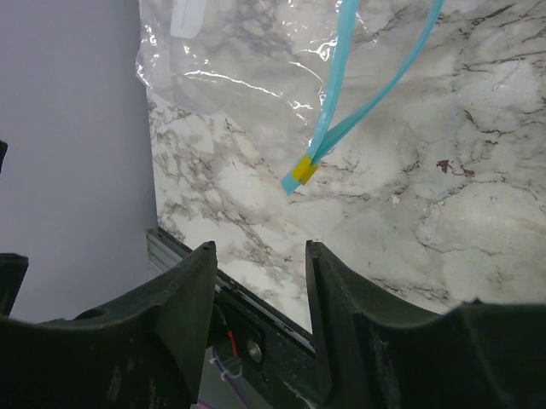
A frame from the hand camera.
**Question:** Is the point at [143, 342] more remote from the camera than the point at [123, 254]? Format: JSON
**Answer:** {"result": false}

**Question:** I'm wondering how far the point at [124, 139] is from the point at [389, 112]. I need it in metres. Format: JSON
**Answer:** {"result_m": 0.532}

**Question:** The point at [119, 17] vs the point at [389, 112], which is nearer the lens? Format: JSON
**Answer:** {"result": "point at [389, 112]"}

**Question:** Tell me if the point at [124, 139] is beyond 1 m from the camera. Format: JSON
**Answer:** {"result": false}

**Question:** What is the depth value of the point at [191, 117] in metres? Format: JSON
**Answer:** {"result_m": 0.476}

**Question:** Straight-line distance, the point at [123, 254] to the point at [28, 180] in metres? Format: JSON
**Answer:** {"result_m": 0.221}

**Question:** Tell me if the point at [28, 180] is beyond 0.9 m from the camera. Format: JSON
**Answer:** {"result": false}

